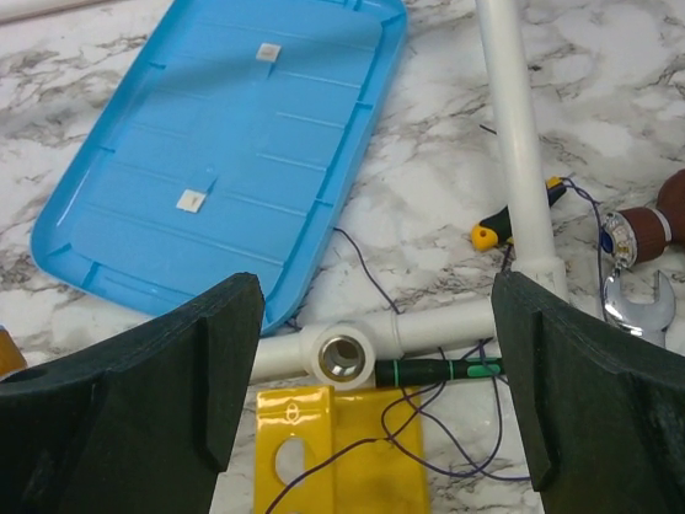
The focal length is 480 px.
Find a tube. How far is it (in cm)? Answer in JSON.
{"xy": [539, 262], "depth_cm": 30.1}
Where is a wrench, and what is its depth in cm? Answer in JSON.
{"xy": [646, 320], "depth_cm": 31.3}
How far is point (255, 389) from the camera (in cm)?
33.4
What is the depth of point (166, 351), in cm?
8.9
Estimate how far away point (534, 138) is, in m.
0.300
